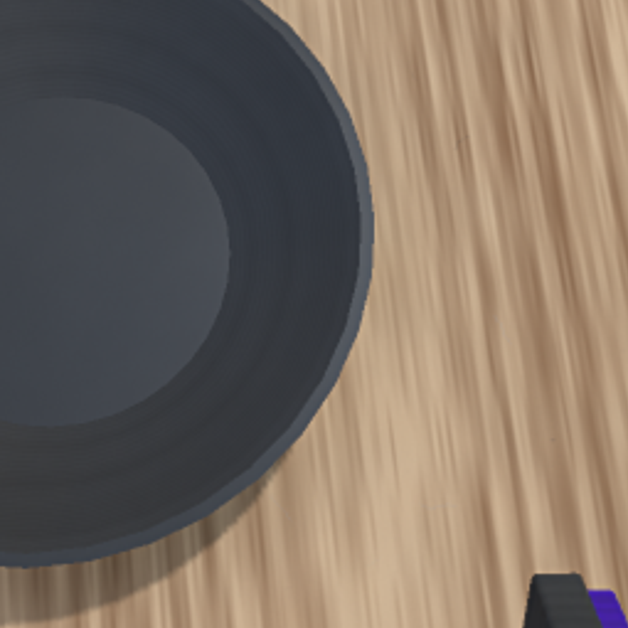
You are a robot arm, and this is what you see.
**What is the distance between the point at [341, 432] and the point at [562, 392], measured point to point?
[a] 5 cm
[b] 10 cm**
[a]

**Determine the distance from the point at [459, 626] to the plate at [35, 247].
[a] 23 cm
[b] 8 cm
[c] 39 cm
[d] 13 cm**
[d]

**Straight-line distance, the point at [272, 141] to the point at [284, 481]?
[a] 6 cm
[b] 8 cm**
[b]

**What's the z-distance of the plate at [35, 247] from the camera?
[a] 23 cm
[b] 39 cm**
[a]

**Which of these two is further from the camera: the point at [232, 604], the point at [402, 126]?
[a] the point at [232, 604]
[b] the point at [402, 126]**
[b]

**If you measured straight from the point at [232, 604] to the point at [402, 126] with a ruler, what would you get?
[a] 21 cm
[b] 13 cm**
[b]

